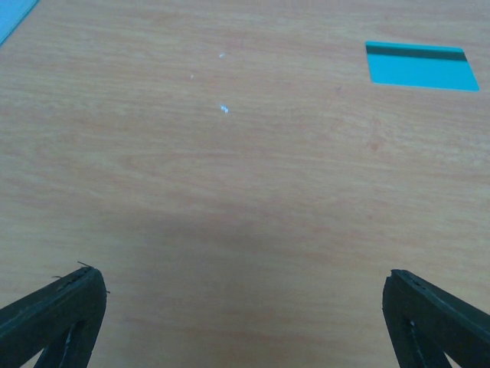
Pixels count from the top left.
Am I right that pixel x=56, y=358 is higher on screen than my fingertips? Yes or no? no
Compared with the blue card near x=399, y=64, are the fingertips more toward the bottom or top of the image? bottom
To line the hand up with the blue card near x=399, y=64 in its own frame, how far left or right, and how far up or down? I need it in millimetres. right: 134mm / up: 50mm
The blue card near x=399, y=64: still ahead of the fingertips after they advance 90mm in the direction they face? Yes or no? yes
